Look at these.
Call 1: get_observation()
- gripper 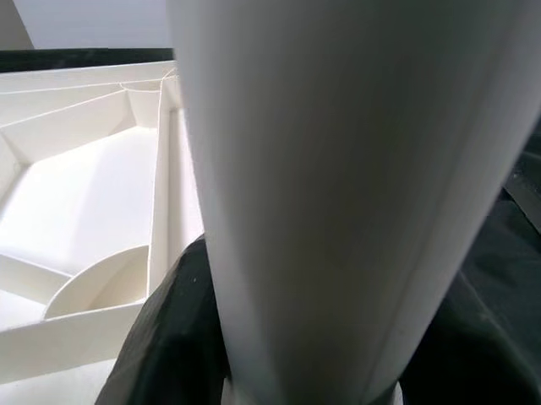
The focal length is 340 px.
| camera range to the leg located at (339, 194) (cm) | 5 |
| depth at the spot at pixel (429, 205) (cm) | 5 |
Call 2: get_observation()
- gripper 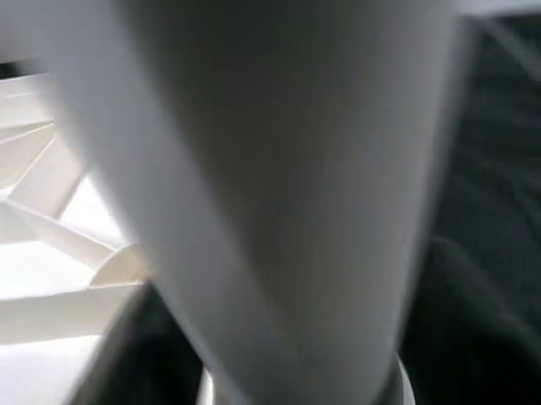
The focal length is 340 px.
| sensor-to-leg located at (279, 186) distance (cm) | 6 |
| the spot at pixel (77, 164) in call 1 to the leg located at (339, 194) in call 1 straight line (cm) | 28 |
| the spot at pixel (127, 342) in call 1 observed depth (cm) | 6 |
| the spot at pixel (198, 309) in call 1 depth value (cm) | 6 |
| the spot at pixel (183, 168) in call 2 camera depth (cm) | 5 |
